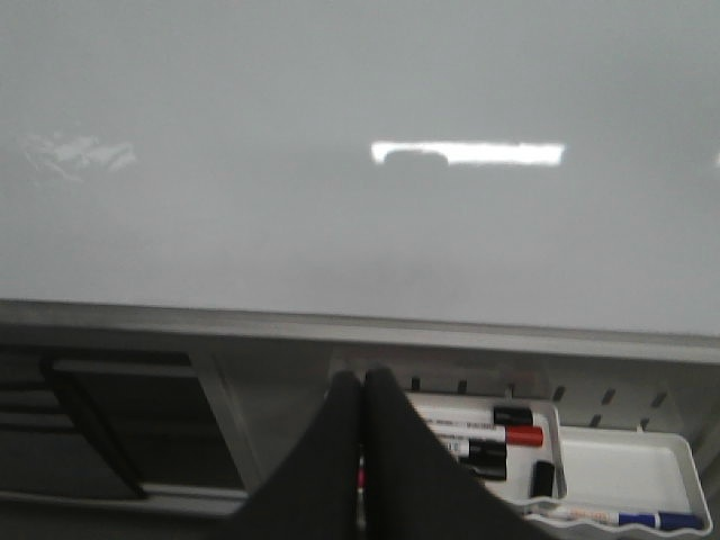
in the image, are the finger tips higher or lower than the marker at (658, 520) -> Higher
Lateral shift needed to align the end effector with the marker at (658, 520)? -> 0.231 m right
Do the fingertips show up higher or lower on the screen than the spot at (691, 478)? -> Higher
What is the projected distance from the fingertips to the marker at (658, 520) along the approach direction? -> Approx. 0.231 m
